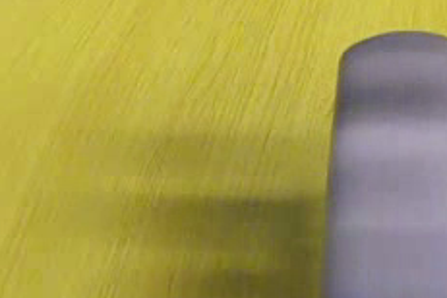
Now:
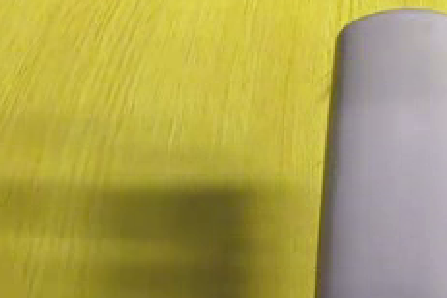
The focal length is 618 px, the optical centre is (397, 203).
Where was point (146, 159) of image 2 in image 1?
hidden
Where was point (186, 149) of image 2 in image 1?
hidden
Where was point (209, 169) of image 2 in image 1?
hidden
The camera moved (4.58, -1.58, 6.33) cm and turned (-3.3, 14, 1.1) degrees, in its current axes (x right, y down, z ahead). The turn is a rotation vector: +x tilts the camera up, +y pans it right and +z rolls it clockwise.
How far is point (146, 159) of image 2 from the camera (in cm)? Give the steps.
In image 1: hidden, so can't triangulate
Depth ≈ 27.1 cm
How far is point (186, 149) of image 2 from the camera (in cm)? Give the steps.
In image 1: hidden, so can't triangulate
Depth ≈ 28.0 cm
